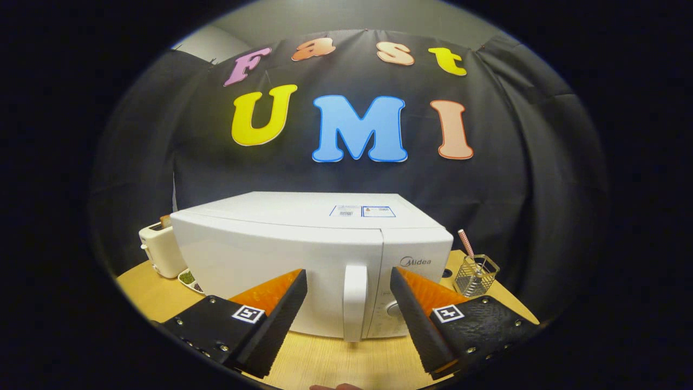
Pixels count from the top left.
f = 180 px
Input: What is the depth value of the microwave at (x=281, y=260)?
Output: About 16.1 cm.
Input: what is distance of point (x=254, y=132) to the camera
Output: About 60.1 cm.
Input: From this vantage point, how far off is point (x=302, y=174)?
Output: About 62.1 cm.
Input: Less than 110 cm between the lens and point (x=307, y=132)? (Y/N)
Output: Y.
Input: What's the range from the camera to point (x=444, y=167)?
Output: About 57.1 cm.
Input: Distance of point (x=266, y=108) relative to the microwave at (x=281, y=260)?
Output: About 72.5 cm.
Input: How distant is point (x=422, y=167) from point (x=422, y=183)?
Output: About 6.8 cm.
